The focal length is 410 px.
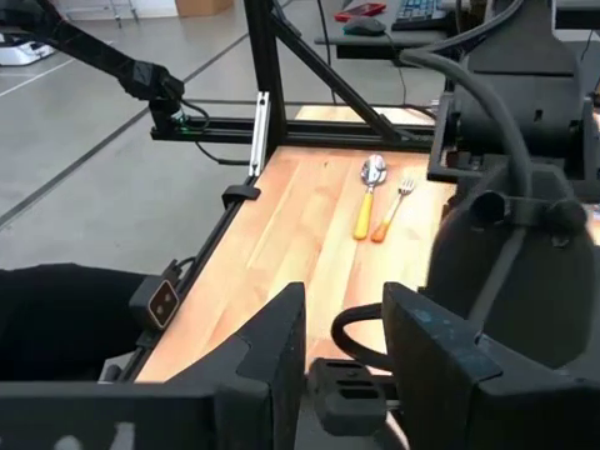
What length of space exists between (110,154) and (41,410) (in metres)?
2.93

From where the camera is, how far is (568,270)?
0.15m

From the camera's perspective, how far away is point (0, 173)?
8.549ft

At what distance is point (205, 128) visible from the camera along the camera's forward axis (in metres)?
0.85

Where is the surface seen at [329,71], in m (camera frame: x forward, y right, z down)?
(0.689, 0.051, -0.261)

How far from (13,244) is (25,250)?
0.11 m

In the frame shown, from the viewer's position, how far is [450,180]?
0.705 feet

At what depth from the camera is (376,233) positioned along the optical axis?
0.57 meters

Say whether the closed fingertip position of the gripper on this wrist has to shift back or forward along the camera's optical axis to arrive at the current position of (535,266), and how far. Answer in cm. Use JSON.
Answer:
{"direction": "forward", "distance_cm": 4.5}

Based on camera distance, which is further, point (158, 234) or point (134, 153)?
point (134, 153)

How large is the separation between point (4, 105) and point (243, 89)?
7.001ft

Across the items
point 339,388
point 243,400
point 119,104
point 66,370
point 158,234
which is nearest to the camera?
point 243,400

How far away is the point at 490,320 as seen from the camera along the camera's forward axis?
0.518ft

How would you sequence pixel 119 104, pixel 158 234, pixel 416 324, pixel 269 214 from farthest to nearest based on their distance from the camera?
pixel 119 104 → pixel 158 234 → pixel 269 214 → pixel 416 324

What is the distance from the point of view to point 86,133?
9.667ft

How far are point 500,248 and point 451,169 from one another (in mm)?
70

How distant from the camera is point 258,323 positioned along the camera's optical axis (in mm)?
79

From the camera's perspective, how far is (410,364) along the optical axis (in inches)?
3.42

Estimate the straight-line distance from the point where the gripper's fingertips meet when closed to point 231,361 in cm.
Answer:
5.1

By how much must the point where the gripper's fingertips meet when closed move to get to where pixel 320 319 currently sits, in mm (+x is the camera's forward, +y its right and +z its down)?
(361, 11, 91)

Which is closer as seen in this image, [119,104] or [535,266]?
[535,266]

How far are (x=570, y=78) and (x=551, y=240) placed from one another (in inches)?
4.72

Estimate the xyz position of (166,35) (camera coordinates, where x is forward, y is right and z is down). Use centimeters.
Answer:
(468.1, -153.0, -218.1)

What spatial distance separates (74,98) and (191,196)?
7.027 ft

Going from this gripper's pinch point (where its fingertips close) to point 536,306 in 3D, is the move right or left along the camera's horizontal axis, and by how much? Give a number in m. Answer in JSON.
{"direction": "right", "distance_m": 0.080}

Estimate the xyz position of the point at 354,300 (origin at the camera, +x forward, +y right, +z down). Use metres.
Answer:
(0.486, 0.066, 0.091)

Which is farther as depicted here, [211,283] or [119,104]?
[119,104]
